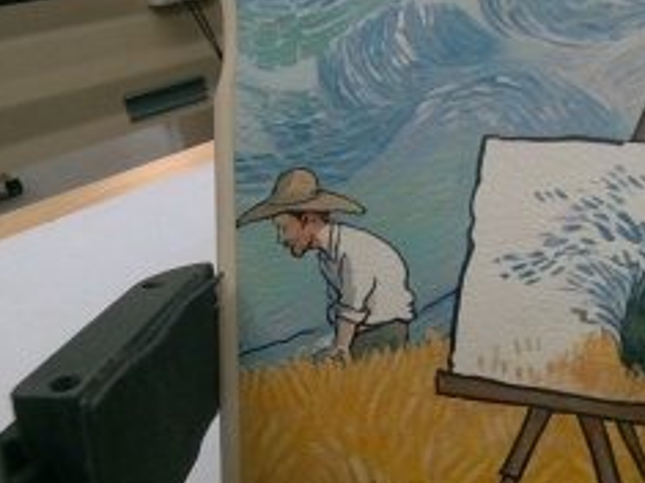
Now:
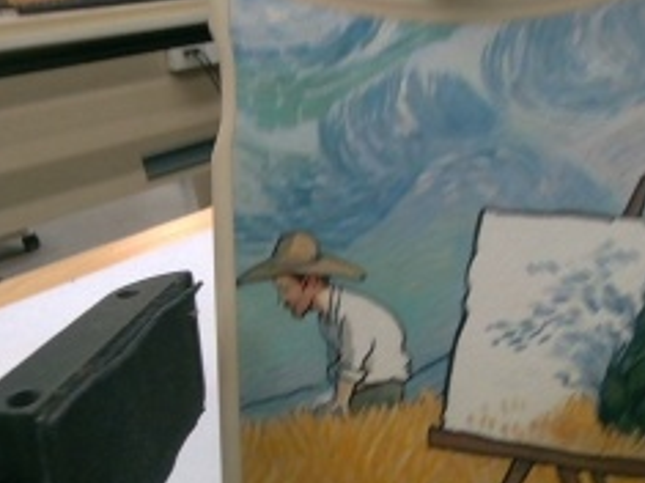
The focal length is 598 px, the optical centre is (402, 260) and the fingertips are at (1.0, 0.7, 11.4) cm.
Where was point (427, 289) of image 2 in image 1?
[430, 221]
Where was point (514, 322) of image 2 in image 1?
[524, 254]
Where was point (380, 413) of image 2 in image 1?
[383, 356]
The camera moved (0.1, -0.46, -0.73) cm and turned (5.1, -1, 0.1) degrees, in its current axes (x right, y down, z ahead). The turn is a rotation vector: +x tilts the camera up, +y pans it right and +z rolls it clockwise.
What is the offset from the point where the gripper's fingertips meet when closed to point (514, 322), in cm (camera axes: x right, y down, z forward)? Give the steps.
Same point in image 1: (524, 254)
Lens distortion: small
Without the rotation = (524, 254) rotated by (-5.1, 1, -0.1) degrees = (535, 307)
Shift in x = 535 - 514 = 21 px
Pixels from centre = 535 - 402 = 133 px
Depth = (focal length * move right - pixels from centre * move ahead) / shift = (598 * 0.1 - 133 * (-0.73)) / 21 = (59.8 - (-97.09)) / 21 = 156.89 / 21 = 7.5 cm
Right of the camera = (x - centre x) * depth / focal length = (514 - 402) * 7.5 / 598 = 1.4 cm
Down from the camera = (y - centre y) * depth / focal length = (322 - 260) * 7.5 / 598 = 0.8 cm
Offset = (right, down, depth) - fingertips = (1.4, 0.8, 7.5) - (1.0, 0.7, 11.4) = (0.4, 0.1, -3.9) cm
Between the fingers? maybe
